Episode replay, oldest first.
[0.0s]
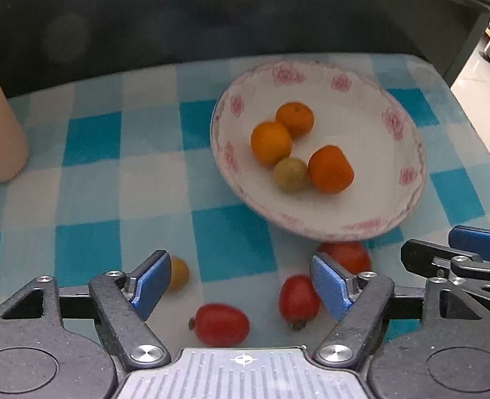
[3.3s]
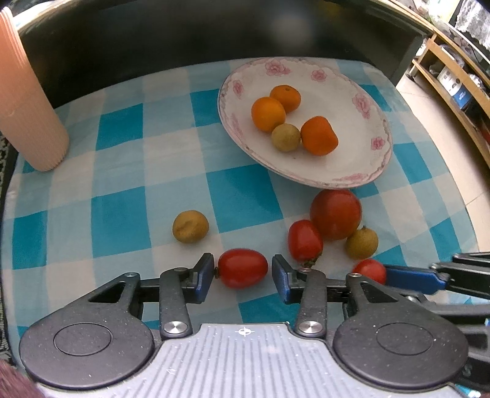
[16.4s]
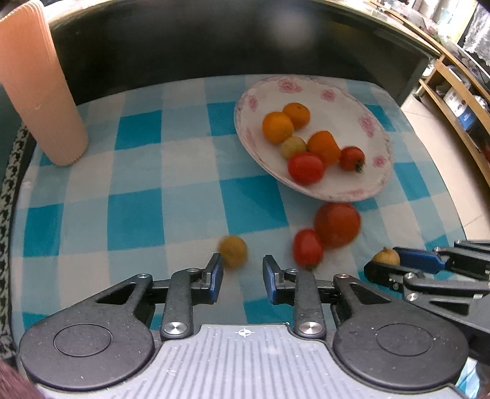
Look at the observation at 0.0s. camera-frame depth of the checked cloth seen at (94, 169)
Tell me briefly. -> About 25.4 centimeters from the camera.
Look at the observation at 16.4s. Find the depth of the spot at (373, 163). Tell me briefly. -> Approximately 23.0 centimeters.
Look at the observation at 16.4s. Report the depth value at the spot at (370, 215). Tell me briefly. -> Roughly 22.2 centimeters.
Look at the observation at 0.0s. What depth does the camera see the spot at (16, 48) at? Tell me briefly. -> It's roughly 23.2 centimeters from the lens.
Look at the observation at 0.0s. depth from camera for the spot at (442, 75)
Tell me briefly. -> 39.4 centimeters, roughly.
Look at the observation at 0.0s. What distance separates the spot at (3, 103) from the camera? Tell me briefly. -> Close to 19.5 centimeters.
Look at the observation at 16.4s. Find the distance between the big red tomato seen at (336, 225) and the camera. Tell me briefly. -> 17.8 centimeters or so.
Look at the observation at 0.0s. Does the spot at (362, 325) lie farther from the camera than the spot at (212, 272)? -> No.
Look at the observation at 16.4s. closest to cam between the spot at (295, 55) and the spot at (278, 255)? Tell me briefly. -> The nearer one is the spot at (278, 255).
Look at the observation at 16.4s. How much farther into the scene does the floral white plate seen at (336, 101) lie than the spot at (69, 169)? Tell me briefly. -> 6.2 centimeters, approximately.
